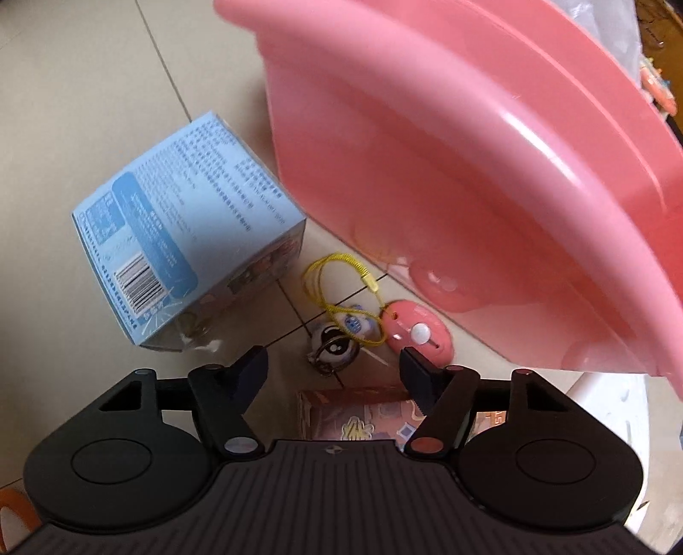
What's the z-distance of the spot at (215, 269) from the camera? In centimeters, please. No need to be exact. 12cm or so.
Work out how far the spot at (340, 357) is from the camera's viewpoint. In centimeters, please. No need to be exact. About 18cm.
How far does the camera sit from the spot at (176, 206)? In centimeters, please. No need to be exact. It's 12cm away.
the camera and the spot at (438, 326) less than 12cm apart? no
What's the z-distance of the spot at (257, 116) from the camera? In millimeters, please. I'd say 227mm.
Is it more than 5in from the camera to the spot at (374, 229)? yes
